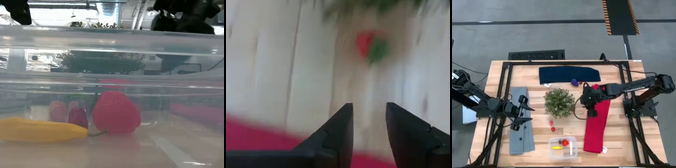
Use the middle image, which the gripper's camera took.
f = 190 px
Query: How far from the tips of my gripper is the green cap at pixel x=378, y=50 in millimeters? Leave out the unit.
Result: 114
